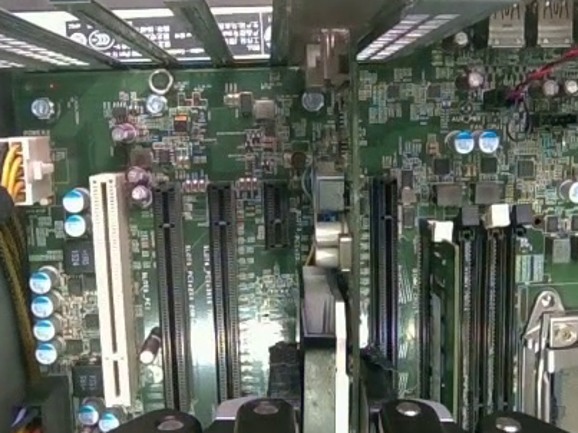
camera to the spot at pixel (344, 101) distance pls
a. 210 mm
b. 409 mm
a. 210 mm
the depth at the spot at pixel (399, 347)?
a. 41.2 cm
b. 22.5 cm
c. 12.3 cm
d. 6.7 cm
b. 22.5 cm
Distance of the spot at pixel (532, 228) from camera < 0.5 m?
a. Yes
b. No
a. Yes
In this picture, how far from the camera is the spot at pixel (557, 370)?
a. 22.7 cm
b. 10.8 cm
a. 22.7 cm
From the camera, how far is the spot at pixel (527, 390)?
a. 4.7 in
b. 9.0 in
b. 9.0 in
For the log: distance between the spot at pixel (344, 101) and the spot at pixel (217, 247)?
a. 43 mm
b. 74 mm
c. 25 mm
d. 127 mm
b. 74 mm
